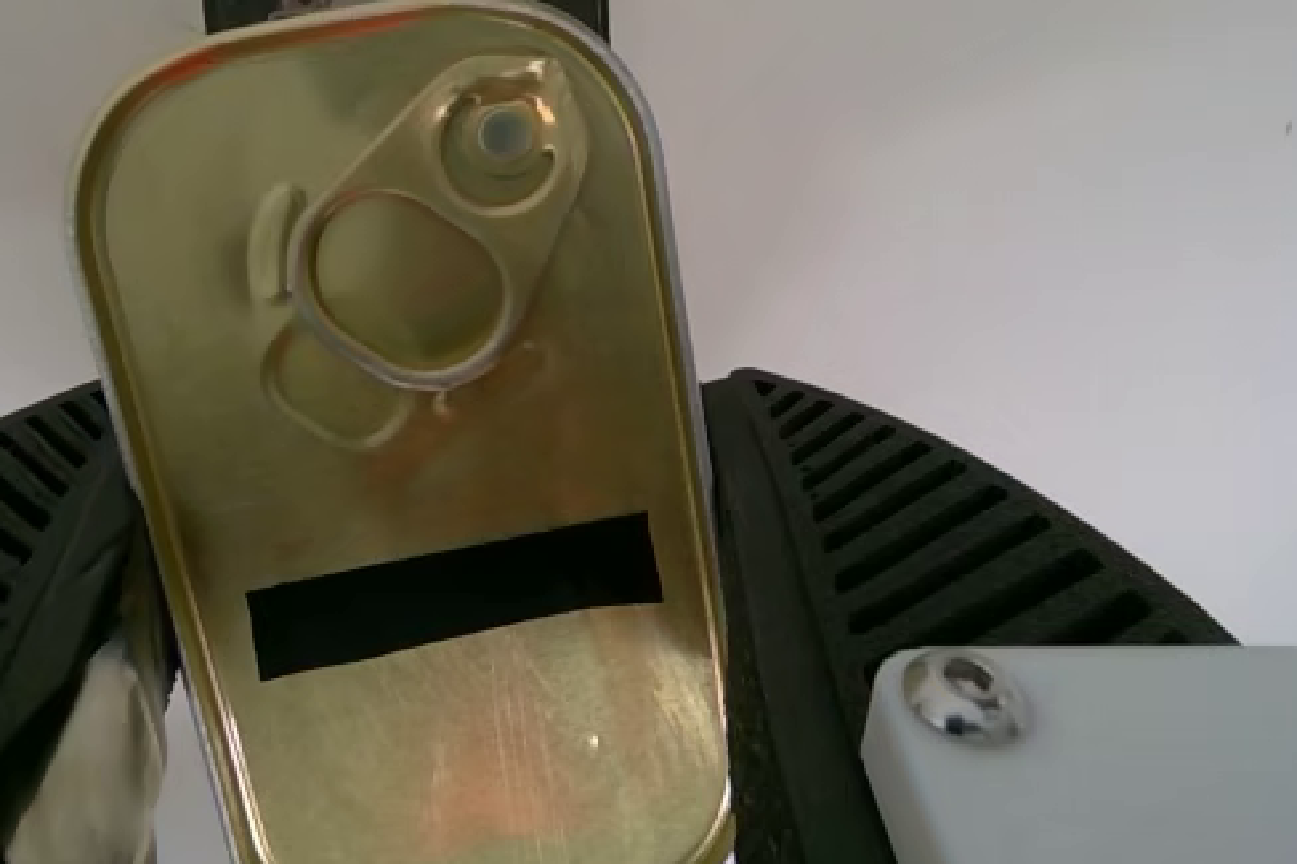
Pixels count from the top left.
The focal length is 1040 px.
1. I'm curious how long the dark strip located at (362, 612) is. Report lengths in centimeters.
4.0
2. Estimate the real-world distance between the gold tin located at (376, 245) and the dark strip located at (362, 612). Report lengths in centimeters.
3.7
